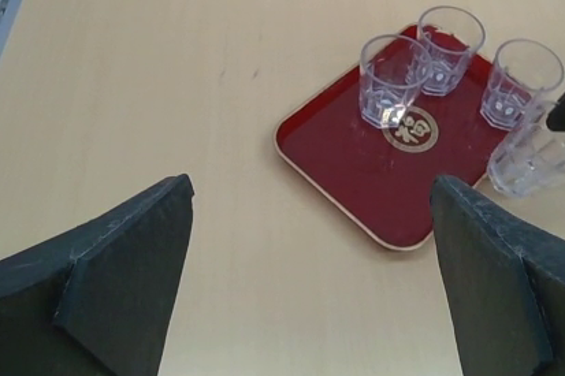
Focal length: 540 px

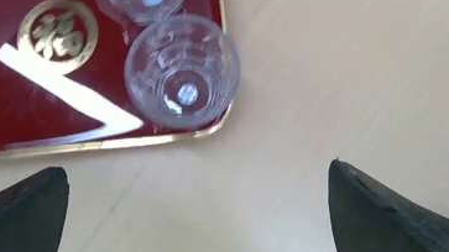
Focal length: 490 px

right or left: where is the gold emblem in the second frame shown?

left

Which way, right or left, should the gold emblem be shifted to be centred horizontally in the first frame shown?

left

